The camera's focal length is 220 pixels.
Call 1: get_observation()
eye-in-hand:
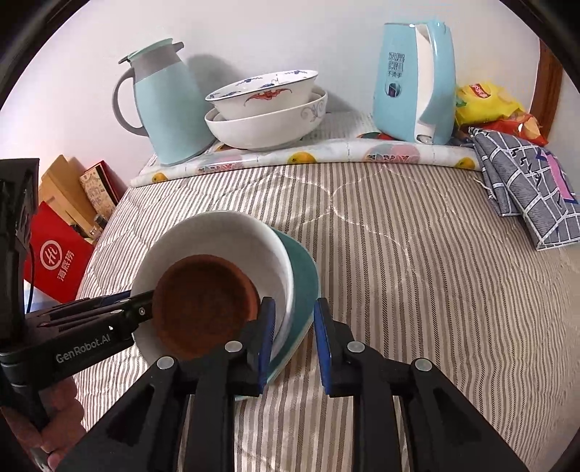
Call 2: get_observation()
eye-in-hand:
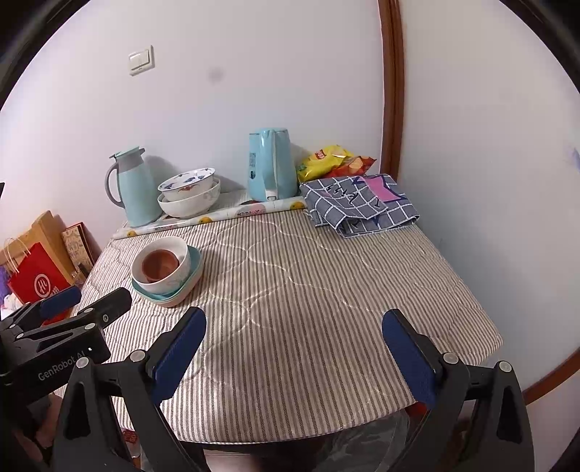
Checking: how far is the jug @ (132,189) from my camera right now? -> 51.0 centimeters.
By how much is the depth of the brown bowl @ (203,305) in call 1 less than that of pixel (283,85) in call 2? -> 41.7 centimeters.
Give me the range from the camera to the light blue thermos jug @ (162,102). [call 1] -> 26.1 centimeters.
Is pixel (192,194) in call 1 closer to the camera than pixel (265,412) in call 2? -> No.
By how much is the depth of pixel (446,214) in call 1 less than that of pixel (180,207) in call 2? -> 30.1 centimeters.
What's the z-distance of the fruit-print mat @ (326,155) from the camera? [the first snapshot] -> 27.6 centimeters.
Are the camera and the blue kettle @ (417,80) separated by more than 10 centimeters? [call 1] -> Yes.
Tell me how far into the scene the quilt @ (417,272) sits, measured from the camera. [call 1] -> 18.7 centimeters.
